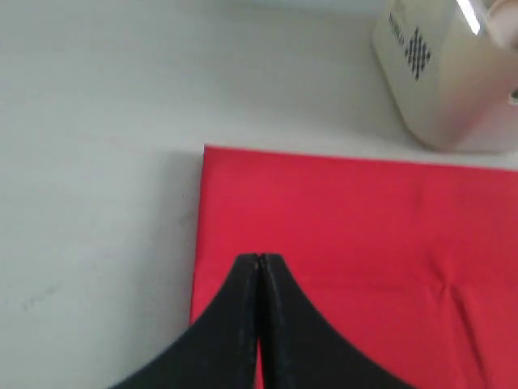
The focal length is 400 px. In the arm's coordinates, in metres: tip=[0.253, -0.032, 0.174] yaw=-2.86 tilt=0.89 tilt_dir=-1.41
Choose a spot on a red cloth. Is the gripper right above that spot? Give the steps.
Red cloth: pixel (401, 250)
Going straight down, the gripper lands at: (218, 356)
Offset right in the image ≈ 0.154 m
Offset up in the image ≈ 0.088 m
Image right, in the arm's axes = (cos(yaw), sin(yaw)) = (cos(-2.86), sin(-2.86)) = (-0.961, -0.278)
Image up, in the arm's axes = (-sin(yaw), cos(yaw)) = (0.278, -0.961)
Move = offset right * image right + offset up * image up = 0.154 * (-0.961, -0.278) + 0.088 * (0.278, -0.961) = (-0.124, -0.127) m
New position = tip + move = (0.253, -0.032) + (-0.124, -0.127) = (0.129, -0.159) m
Distance to move = sqrt((-0.124)^2 + (-0.127)^2) = 0.177 m
Lined up (within 0.02 m)? 0.177 >= 0.02, so no
